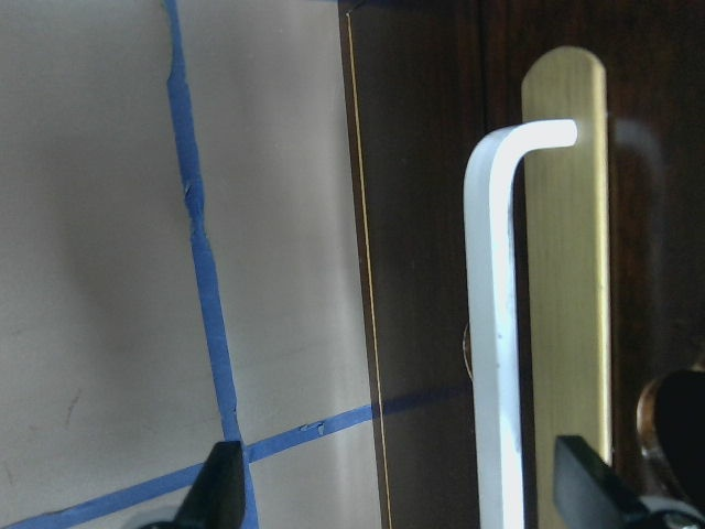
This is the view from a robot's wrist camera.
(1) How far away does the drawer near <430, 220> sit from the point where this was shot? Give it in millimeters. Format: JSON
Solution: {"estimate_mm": 227}
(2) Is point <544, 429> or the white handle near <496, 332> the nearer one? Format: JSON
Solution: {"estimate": "white handle near <496, 332>"}
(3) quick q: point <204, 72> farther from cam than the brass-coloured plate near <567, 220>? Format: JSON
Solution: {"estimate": true}
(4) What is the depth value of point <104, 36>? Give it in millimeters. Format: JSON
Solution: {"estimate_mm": 227}
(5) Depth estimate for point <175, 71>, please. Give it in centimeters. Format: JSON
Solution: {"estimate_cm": 24.2}
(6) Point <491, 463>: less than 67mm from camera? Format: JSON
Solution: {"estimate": false}
